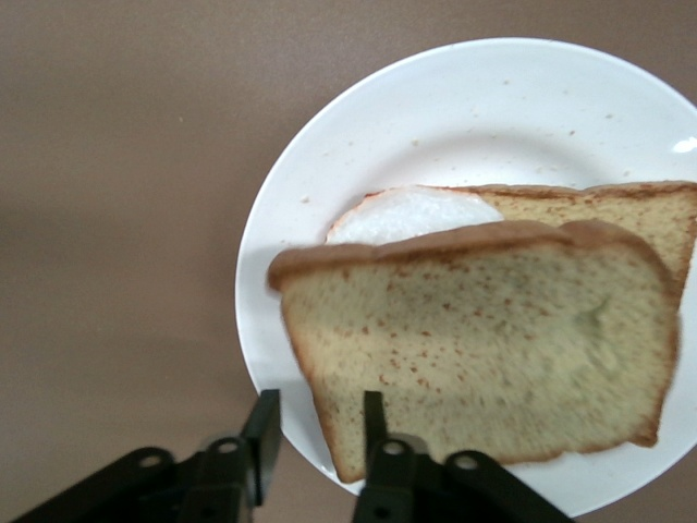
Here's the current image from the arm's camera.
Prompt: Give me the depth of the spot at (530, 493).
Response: Approximately 9.8 cm.

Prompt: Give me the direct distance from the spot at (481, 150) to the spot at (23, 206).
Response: Around 24.6 cm.

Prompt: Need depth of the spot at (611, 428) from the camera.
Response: I'd say 16.9 cm.

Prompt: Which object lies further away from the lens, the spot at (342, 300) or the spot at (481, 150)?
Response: My answer is the spot at (481, 150).

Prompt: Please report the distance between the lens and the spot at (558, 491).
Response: Close to 20.3 cm.

